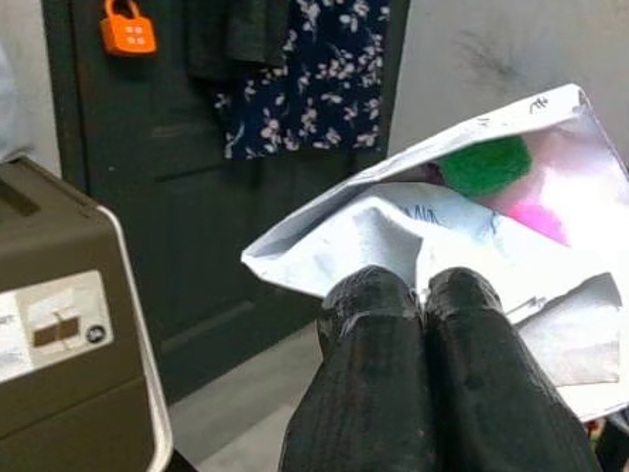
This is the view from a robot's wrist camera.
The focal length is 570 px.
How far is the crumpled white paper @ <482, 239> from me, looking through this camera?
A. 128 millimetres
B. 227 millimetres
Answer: A
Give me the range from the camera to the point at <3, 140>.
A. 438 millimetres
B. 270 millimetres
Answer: A
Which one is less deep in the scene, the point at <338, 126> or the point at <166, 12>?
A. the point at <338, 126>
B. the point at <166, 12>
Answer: B
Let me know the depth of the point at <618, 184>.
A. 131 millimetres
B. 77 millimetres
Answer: A
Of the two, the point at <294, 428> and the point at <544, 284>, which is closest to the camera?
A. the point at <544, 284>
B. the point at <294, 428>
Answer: B
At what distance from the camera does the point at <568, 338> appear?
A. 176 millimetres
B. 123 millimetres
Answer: B
